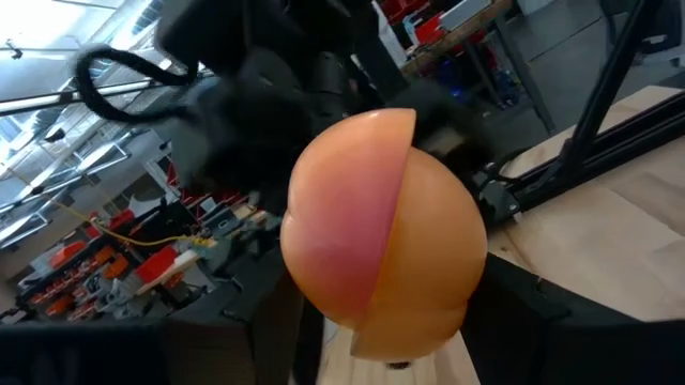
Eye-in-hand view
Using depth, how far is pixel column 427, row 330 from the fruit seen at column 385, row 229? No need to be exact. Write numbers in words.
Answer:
three centimetres
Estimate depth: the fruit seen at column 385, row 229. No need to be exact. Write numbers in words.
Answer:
seven centimetres
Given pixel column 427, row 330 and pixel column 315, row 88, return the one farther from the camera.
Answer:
pixel column 315, row 88
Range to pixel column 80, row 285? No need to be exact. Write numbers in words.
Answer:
two hundred fifty-six centimetres
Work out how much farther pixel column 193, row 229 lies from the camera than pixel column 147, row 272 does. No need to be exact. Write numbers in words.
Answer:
fifty-five centimetres
